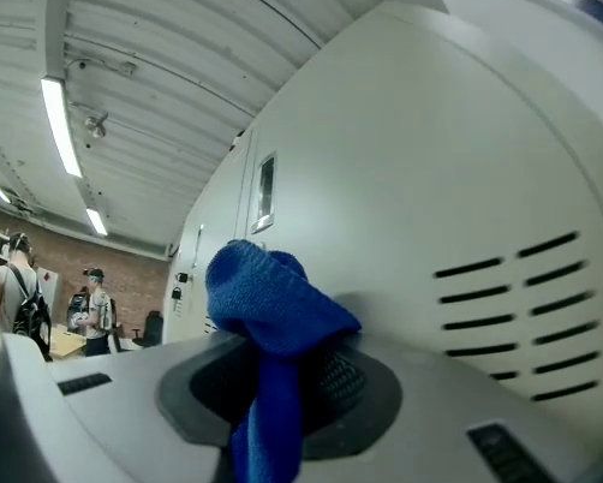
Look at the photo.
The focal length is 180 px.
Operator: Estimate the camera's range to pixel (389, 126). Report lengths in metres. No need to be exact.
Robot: 0.10 meters
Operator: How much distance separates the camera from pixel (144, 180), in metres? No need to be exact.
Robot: 1.85 meters
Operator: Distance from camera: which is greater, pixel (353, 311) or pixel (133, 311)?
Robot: pixel (133, 311)
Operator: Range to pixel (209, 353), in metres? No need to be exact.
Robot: 0.06 meters
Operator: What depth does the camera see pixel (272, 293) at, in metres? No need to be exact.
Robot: 0.07 meters
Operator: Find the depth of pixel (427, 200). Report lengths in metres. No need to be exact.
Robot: 0.08 meters
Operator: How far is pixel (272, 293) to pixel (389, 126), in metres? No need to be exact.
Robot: 0.12 meters
